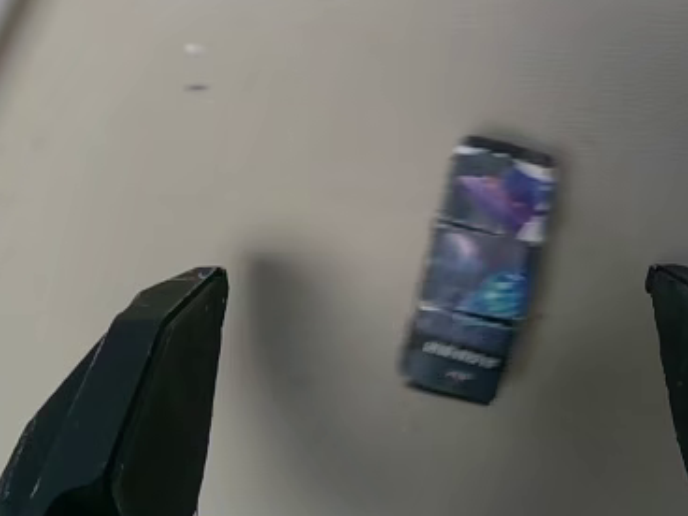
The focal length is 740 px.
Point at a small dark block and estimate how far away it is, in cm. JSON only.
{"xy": [481, 272], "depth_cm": 11.6}
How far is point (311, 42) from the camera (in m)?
0.125
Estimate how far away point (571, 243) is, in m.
0.128
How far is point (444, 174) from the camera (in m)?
0.127
